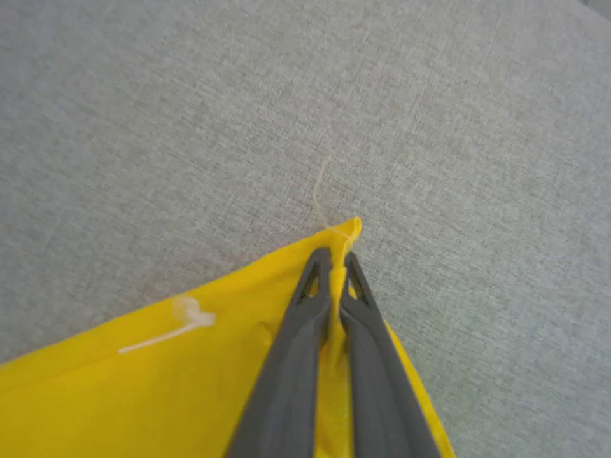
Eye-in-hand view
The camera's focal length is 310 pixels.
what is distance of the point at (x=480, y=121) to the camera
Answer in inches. ~4.7 in
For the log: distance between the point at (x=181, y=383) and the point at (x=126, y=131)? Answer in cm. ~8.2 cm
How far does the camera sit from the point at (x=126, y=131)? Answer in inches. ~4.2 in
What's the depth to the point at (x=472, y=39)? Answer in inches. ~5.0 in
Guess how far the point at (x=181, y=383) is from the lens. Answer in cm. ~9.3 cm
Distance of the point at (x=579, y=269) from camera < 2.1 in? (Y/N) N
